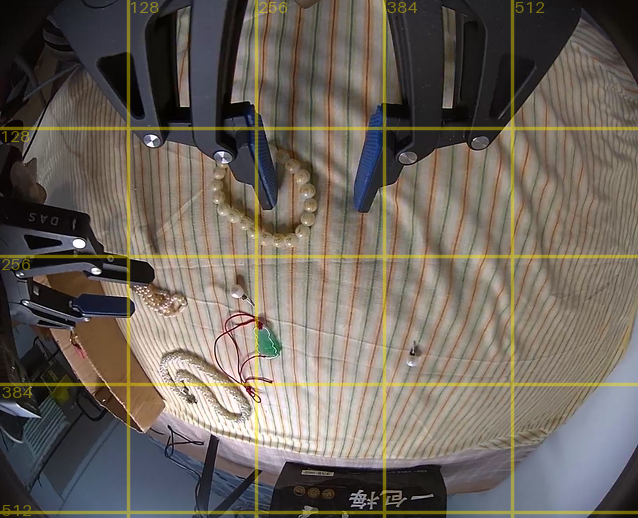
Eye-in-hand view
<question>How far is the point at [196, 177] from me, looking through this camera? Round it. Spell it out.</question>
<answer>thirteen centimetres</answer>
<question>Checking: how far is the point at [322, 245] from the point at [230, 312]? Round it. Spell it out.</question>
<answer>eight centimetres</answer>
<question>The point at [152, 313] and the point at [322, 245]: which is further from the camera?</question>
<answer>the point at [152, 313]</answer>
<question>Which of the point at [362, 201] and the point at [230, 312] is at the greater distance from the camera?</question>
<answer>the point at [230, 312]</answer>
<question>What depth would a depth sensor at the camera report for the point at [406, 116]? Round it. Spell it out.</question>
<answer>six centimetres</answer>
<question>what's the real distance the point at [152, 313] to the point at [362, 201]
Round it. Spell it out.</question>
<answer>twenty centimetres</answer>
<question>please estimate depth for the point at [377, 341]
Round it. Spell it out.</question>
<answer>fifteen centimetres</answer>
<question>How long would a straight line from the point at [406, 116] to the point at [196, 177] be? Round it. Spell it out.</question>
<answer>twelve centimetres</answer>
